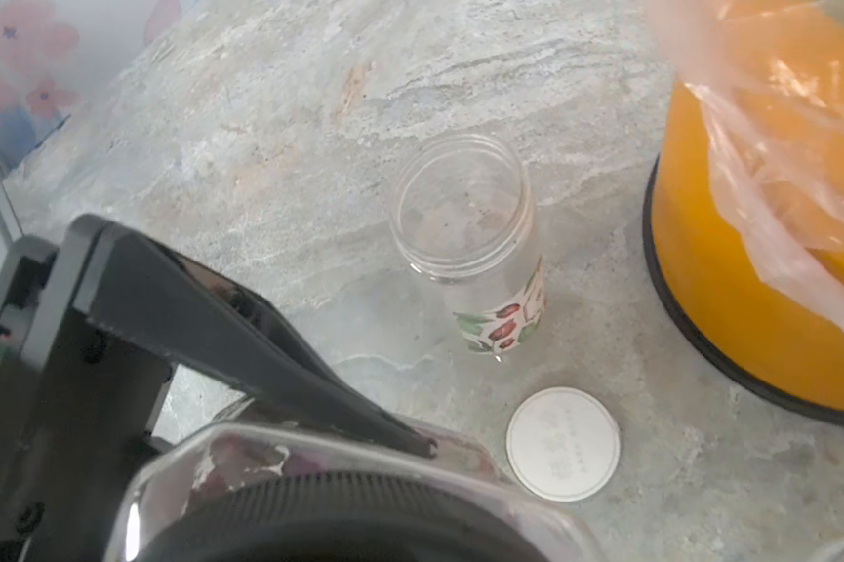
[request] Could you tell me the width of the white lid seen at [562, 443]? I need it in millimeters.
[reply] About 67 millimeters
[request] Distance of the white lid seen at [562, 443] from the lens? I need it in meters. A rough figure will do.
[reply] About 0.40 meters
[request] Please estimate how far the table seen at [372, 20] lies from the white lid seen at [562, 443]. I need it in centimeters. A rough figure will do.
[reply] About 36 centimeters
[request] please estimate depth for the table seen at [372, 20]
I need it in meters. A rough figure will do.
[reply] About 0.55 meters
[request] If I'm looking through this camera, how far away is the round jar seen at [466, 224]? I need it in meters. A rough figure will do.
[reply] About 0.29 meters
